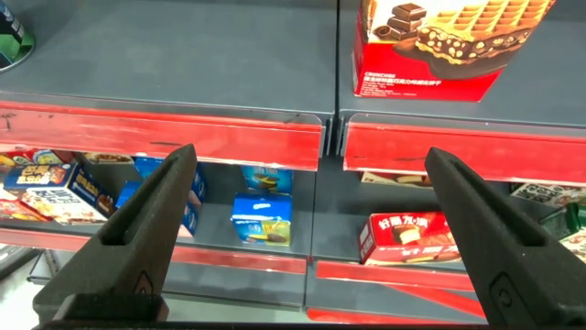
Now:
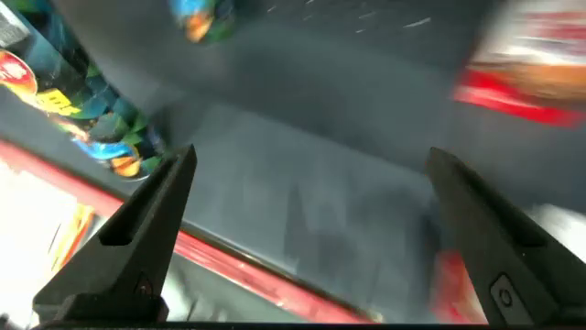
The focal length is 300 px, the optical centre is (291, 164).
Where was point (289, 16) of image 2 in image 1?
out of view
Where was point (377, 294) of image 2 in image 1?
[297, 98]
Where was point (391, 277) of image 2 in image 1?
[307, 81]
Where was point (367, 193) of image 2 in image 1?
[264, 28]
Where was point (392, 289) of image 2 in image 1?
[311, 89]
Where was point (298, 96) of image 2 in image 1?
out of view
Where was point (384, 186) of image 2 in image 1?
[279, 19]
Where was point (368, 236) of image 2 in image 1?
[274, 57]
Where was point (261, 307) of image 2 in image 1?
hidden
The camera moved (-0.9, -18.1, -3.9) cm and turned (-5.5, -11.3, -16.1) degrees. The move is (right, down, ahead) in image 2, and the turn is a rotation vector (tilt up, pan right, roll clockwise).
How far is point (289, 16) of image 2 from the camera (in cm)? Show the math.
Match in image 1: out of view, so can't triangulate
Depth by eye ≈ 41.9 cm
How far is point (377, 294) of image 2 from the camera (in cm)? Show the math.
Match in image 1: (297, 98)
Lens distortion: small
With the camera's turn undone = (297, 98) rotated by (5.5, 11.3, 16.1) degrees = (381, 78)
Disparity in y = 78 - 294 = -216 px
Pixels from centre = 78 - 164 = -86 px
Depth = (focal length · move down - pixels from centre · move ahead) / disparity = (300 · (-18.1) - (-86) · (-3.9)) / (-216) = (-5430 - 335.4) / (-216) = -5765.4 / (-216) = 26.7 cm
